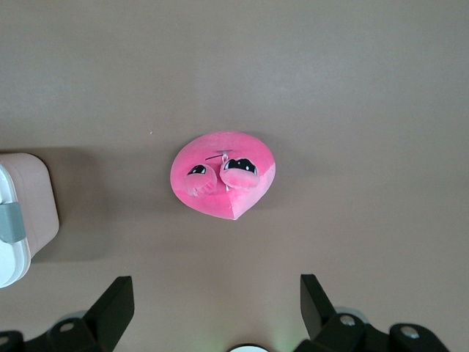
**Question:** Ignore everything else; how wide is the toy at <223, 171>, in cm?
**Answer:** 16.7 centimeters

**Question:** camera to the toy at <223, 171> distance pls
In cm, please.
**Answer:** Estimated at 40.9 centimeters.

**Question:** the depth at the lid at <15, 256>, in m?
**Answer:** 0.469 meters or so.

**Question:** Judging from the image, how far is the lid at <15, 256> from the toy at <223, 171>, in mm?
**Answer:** Estimated: 381 millimeters.

